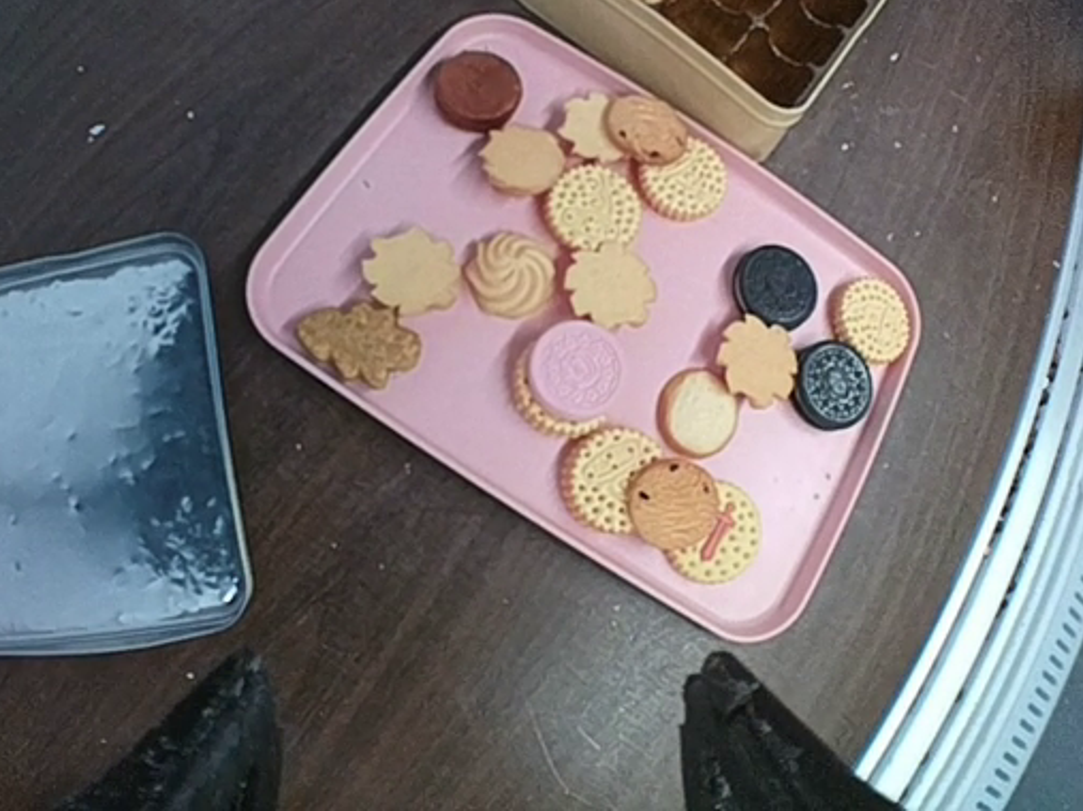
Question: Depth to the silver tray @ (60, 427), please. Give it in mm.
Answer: 300 mm.

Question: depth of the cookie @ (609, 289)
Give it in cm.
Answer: 32.9 cm.

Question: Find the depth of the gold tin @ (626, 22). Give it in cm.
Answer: 34.4 cm.

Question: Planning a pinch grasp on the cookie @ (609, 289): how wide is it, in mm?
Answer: 45 mm.

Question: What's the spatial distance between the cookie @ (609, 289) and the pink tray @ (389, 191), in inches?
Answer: 4.6 in.

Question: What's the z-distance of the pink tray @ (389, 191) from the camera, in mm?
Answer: 347 mm.

